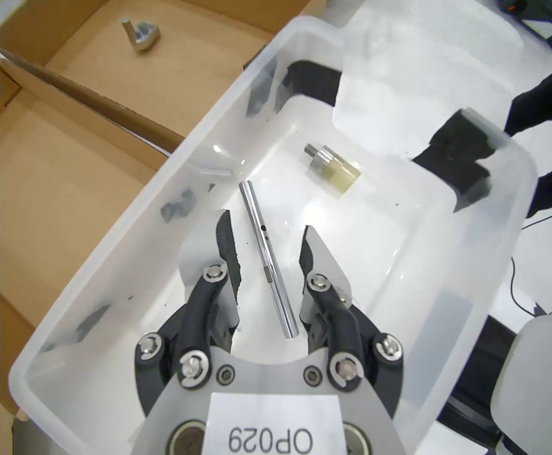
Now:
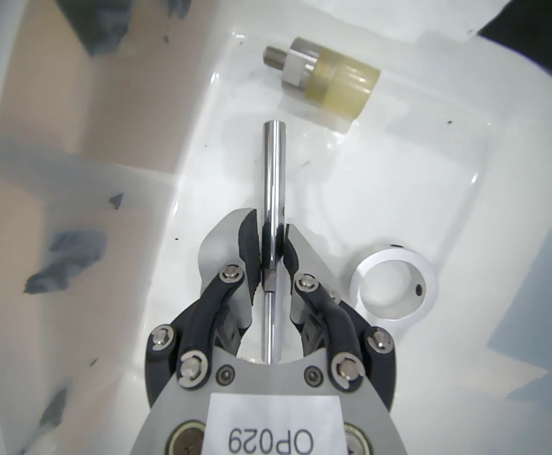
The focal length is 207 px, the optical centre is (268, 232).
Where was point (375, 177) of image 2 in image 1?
[351, 226]
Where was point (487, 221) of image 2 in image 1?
[413, 267]
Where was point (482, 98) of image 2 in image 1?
[414, 199]
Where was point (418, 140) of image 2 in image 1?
[377, 212]
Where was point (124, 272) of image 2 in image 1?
[178, 241]
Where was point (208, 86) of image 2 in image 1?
[268, 152]
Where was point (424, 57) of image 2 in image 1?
[385, 172]
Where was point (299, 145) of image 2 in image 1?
[312, 197]
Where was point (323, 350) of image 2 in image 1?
on the gripper
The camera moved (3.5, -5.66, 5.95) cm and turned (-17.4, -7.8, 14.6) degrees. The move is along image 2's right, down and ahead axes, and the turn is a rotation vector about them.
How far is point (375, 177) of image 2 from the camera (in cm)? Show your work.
In image 1: (351, 226)
Lens distortion: small
Without the rotation = (351, 226) rotated by (17.4, 7.8, -14.6) degrees = (380, 130)
Shift in y = 130 - 177 = -47 px
Pixels from centre = 130 - 232 = -102 px
Depth = (focal length * move down - pixels from centre * move ahead) / shift = (207 * (-5.66) - (-102) * 5.95) / (-47) = (-1171.62 - (-606.9)) / (-47) = -564.72 / (-47) = 12.0 cm
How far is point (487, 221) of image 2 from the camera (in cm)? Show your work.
In image 1: (413, 267)
Lens distortion: too large to triangulate
Estimated depth ≈ 11.6 cm
